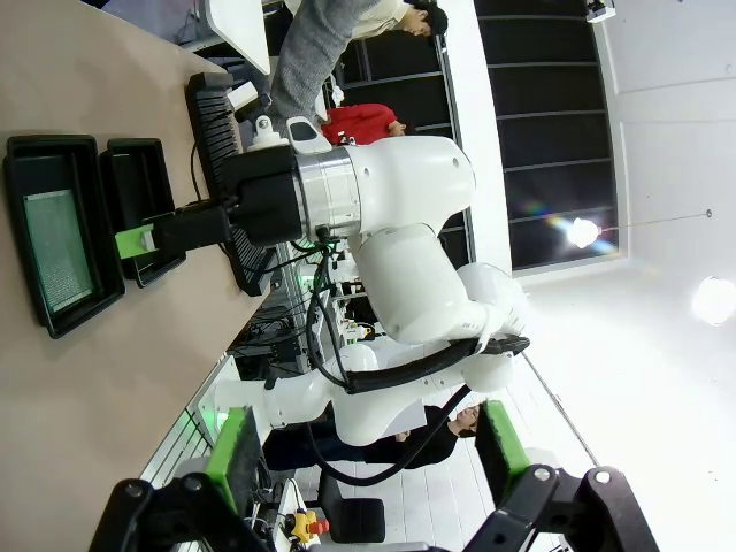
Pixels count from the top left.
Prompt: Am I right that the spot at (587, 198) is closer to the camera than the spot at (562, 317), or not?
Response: No.

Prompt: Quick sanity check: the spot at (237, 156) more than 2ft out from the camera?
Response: No.

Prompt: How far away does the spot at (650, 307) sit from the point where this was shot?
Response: Approximately 14.1ft.

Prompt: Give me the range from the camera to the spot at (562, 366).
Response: Around 12.7ft.

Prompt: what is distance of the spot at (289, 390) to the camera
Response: Its depth is about 3.0ft.

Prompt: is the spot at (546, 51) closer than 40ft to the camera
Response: Yes.

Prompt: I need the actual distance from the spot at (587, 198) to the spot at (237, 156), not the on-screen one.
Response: Straight line: 20.7ft.

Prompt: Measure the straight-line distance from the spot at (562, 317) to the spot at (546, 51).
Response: Estimated: 12.2ft.

